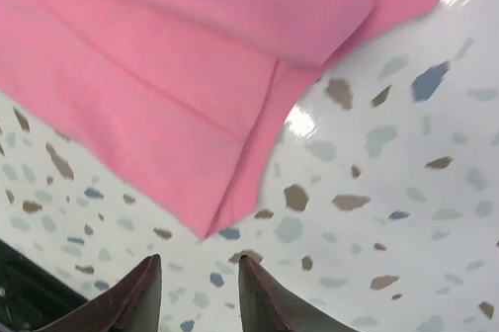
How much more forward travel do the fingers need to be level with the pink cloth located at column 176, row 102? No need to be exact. 0.13 m
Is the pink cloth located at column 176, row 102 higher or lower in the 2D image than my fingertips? higher
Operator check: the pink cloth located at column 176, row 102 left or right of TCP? left
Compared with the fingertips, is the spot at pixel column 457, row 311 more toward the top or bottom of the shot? bottom
